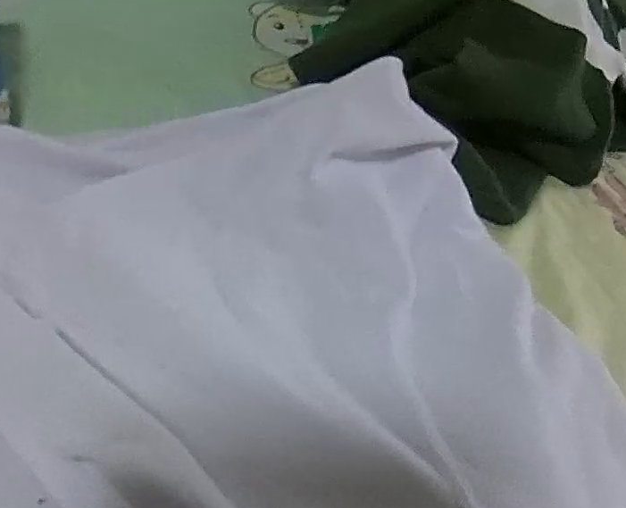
Report the depth value at pixel <507, 393>. In inches, please. Reply in plain English.
I'd estimate 8.8 in.

Tell me whether the large white garment seen at <237, 320> is closer to the camera than pixel <187, 0>. (Y/N)
Y.

Pixel <355, 23> is less than 8.3 in from camera, true? (Y/N)
N.

